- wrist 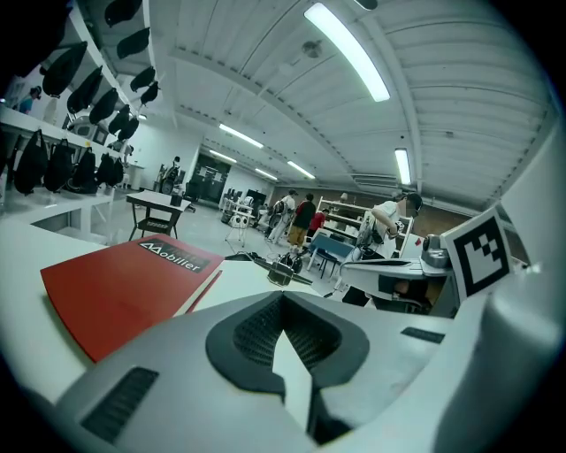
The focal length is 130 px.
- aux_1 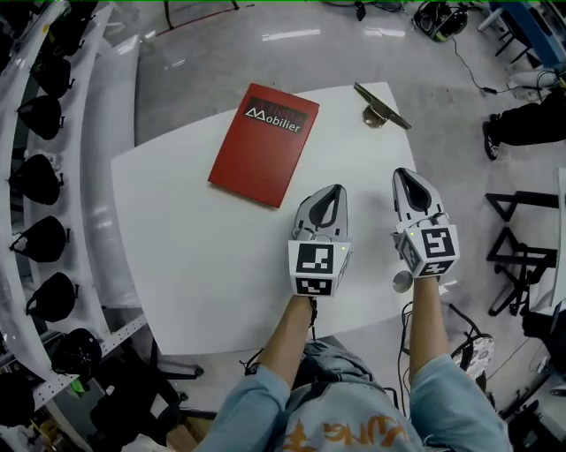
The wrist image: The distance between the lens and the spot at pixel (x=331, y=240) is 238 cm.
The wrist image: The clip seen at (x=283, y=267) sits 32 cm from the camera.
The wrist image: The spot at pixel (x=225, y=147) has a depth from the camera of 433 cm.
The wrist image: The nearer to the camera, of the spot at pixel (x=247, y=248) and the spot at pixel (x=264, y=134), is the spot at pixel (x=247, y=248).
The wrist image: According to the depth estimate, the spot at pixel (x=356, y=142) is 241 cm from the camera.
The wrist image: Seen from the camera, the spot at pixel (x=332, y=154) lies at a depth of 298 cm.
